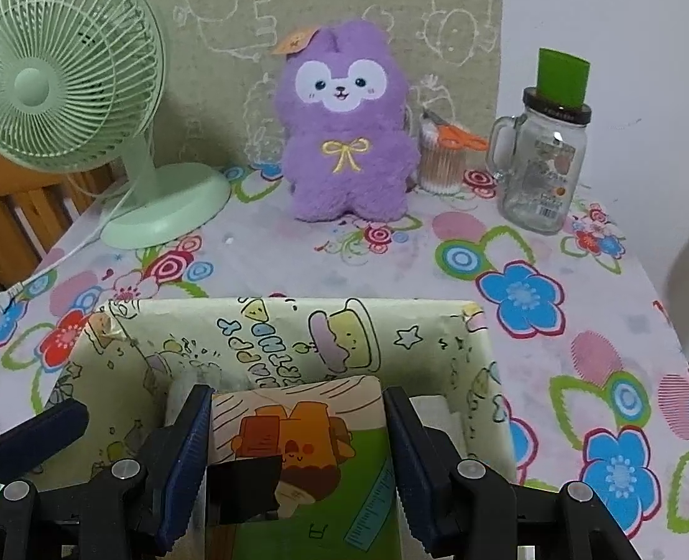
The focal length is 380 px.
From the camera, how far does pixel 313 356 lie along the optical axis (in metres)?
0.188

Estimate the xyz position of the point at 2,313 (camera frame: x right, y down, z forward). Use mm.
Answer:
(-380, 33, 300)

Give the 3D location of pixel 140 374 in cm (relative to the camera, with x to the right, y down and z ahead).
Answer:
(-11.7, 5.5, 19.4)

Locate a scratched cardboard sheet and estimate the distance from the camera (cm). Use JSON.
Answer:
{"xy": [457, 15], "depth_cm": 35.0}

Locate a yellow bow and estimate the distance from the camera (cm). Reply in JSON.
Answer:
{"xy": [347, 148], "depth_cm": 34.7}

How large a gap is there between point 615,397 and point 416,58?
15.73 inches

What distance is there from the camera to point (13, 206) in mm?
544

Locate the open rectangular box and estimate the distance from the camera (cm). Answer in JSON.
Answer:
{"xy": [477, 363], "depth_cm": 15.3}

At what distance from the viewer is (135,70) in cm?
23.6

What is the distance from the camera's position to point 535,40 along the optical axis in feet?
1.154

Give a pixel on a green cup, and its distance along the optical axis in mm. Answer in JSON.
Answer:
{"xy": [564, 79], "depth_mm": 272}

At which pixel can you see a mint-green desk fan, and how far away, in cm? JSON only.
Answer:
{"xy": [64, 83], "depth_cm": 20.9}

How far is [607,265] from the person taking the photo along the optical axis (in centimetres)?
33.8

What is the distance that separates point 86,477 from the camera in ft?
0.441

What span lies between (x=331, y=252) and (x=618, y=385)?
11.01 inches

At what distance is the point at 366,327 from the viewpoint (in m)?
0.176

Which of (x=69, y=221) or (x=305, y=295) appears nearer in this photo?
(x=305, y=295)

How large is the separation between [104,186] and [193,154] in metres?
0.160

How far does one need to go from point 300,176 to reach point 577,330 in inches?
11.51

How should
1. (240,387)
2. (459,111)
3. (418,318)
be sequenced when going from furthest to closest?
(459,111)
(240,387)
(418,318)

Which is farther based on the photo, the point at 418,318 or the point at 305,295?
the point at 305,295

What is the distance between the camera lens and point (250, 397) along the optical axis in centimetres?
10.4

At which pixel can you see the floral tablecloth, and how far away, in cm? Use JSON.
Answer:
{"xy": [580, 307], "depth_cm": 29.6}
